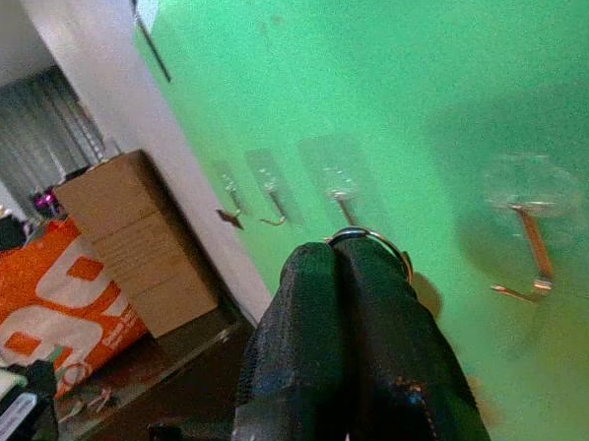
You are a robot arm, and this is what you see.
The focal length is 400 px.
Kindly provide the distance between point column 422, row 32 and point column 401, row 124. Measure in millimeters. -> approximately 30mm
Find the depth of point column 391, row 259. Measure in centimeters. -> approximately 9.1cm
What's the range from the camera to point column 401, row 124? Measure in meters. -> approximately 0.122m
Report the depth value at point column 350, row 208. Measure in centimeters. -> approximately 18.2cm
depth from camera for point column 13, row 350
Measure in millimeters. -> approximately 840mm
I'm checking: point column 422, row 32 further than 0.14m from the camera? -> nope
